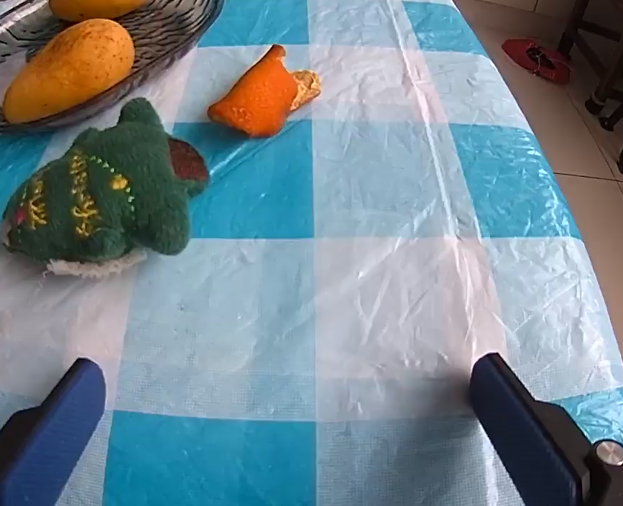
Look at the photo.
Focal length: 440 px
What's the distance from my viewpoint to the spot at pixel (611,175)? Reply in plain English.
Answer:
Seen from the camera, the spot at pixel (611,175) lies at a depth of 31.0 inches.
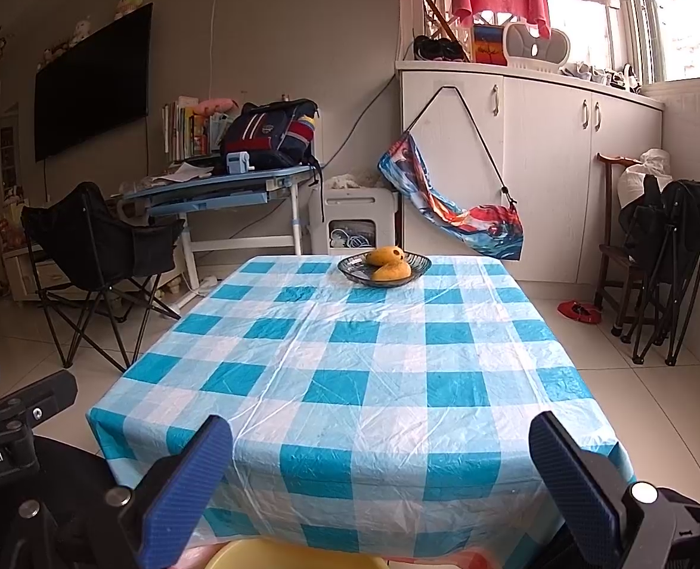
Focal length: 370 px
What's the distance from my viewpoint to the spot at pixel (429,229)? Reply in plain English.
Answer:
Seen from the camera, the spot at pixel (429,229) lies at a depth of 56.4 inches.
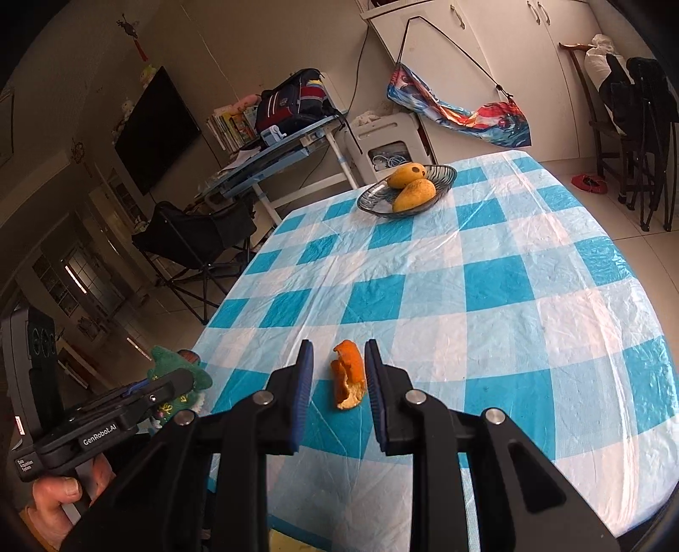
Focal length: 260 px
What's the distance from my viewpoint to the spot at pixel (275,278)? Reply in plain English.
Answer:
Seen from the camera, the spot at pixel (275,278) lies at a depth of 14.0 inches.
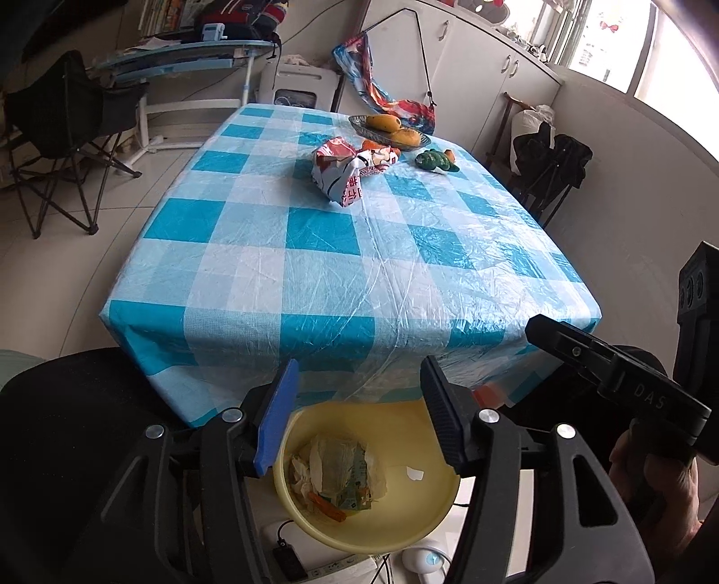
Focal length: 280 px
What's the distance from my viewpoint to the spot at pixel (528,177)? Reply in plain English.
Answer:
Seen from the camera, the spot at pixel (528,177) lies at a depth of 40.0 inches.
